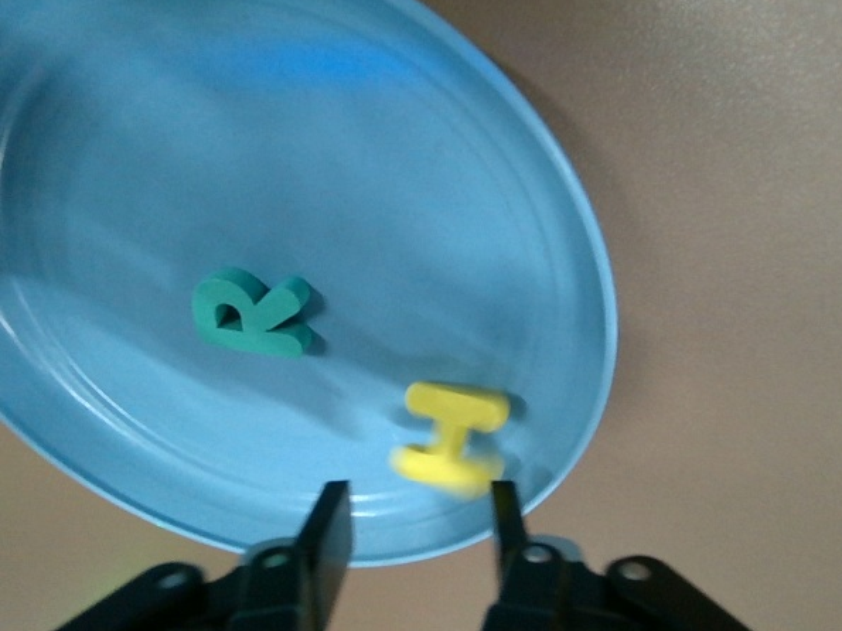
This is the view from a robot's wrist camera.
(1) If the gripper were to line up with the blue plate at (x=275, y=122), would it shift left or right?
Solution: left
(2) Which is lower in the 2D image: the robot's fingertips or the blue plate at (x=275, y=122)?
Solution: the robot's fingertips
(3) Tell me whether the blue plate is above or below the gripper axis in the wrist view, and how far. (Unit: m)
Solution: up 0.109 meters
